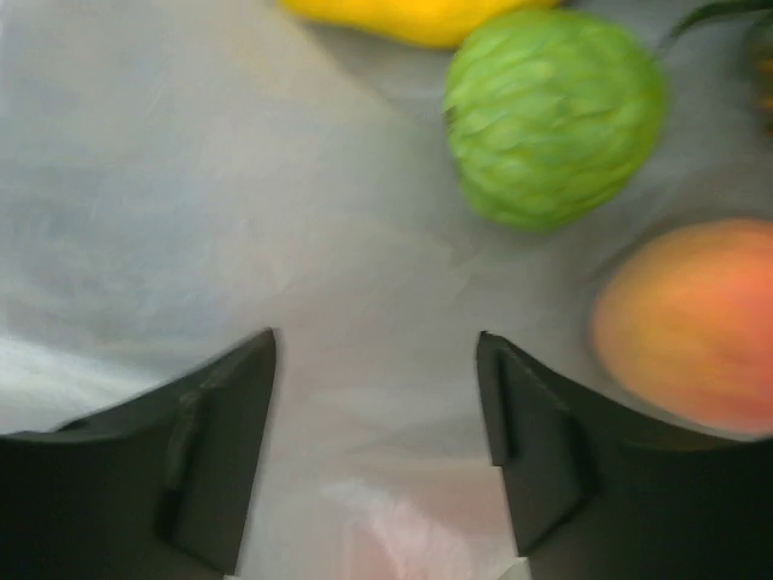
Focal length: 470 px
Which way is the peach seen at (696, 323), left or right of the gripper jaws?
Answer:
right
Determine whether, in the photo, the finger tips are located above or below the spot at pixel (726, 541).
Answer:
Above.
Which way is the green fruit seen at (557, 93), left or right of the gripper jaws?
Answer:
right
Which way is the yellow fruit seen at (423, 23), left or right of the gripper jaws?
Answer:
right
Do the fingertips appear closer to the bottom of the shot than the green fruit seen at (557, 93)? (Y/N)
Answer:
Y.
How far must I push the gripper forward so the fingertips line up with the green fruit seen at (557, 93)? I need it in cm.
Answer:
5.5
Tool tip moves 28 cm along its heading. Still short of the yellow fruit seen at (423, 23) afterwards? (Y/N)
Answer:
N.
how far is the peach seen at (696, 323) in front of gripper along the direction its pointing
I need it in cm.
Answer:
0.9
